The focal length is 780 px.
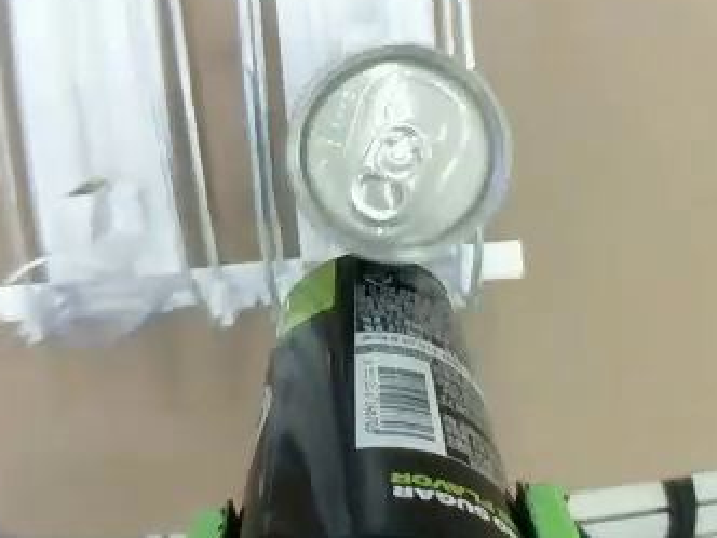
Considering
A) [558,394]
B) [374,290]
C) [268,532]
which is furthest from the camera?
[558,394]

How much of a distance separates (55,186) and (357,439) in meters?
0.253

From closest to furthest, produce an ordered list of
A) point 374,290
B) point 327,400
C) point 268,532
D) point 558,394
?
point 268,532 < point 327,400 < point 374,290 < point 558,394

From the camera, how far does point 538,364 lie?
36.7 cm

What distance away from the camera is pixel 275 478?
12.9 centimetres

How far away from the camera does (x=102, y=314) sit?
1.139ft

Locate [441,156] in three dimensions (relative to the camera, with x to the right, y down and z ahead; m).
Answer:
(0.020, -0.028, 0.190)

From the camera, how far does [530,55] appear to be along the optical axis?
0.329 metres

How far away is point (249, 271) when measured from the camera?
348 millimetres

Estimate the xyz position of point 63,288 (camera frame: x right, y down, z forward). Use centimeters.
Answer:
(-13.5, 0.8, 34.3)

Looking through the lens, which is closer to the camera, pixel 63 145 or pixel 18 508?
pixel 63 145

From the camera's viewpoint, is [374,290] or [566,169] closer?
[374,290]

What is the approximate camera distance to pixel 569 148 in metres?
0.341

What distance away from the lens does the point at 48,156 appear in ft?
1.078

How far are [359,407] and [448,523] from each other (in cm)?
3.3

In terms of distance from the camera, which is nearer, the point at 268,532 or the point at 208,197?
the point at 268,532

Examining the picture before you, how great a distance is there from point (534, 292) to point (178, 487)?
201 mm

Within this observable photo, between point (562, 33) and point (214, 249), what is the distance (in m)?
0.181

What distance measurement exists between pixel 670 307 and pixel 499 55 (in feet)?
0.482

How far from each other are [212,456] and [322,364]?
0.792 feet

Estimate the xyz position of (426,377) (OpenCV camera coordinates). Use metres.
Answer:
(0.013, 0.021, 0.150)

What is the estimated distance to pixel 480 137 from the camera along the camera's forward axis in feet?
0.627

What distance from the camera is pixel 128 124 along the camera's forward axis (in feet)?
1.071
